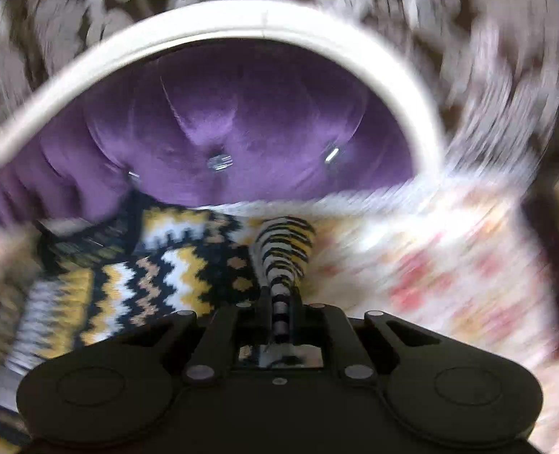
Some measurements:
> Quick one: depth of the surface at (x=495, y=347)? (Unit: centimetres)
Roughly 11.9 centimetres
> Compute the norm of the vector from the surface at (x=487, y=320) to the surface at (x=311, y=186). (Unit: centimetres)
Roughly 18.4 centimetres
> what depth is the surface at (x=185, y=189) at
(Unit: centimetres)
Roughly 24.3 centimetres
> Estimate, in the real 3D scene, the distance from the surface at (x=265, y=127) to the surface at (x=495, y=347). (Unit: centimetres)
Roughly 23.9 centimetres
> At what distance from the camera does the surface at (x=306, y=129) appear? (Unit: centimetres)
Roughly 21.0 centimetres
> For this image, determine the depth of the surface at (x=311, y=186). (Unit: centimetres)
Roughly 23.8 centimetres
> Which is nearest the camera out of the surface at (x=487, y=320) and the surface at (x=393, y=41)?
The surface at (x=487, y=320)
